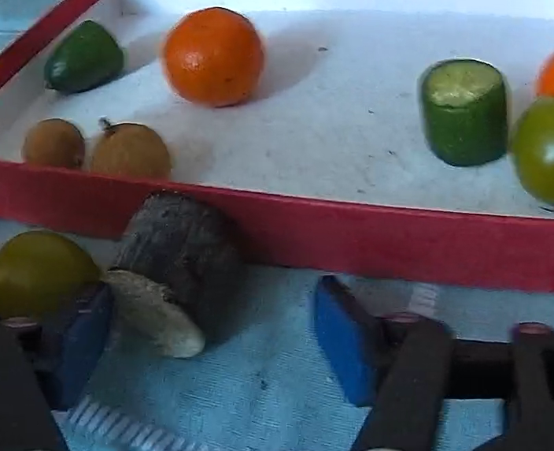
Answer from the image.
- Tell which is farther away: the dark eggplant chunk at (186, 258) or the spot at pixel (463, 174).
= spot at pixel (463, 174)
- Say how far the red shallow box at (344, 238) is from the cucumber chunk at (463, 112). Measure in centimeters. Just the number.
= 6.4
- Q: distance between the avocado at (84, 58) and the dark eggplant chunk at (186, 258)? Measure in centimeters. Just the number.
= 15.2
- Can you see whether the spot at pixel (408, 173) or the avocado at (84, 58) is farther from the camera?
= avocado at (84, 58)
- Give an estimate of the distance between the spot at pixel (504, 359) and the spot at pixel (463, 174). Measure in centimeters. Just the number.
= 12.5
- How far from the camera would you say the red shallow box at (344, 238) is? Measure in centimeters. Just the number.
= 16.3
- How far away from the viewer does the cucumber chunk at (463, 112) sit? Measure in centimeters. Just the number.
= 18.7
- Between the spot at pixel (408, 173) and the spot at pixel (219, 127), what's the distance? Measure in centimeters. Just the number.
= 7.9
